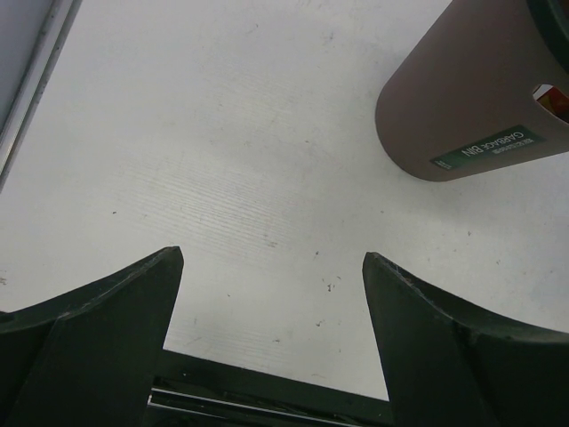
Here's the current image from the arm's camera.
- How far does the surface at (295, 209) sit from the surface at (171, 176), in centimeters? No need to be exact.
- Roughly 14 centimetres
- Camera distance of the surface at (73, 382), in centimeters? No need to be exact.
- Roughly 8 centimetres
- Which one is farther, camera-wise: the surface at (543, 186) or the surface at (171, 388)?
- The surface at (543, 186)
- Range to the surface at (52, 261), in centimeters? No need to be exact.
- Roughly 35 centimetres
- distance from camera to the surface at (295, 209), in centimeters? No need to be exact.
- Roughly 41 centimetres
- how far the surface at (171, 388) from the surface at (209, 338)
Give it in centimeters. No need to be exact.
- Roughly 6 centimetres
